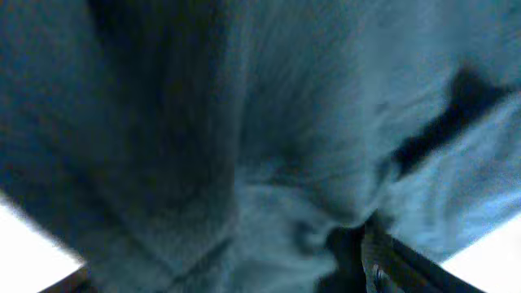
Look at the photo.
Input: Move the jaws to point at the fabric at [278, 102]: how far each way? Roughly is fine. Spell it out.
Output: right one centimetre; up four centimetres
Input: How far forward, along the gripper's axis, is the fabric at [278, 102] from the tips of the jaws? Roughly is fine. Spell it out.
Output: three centimetres
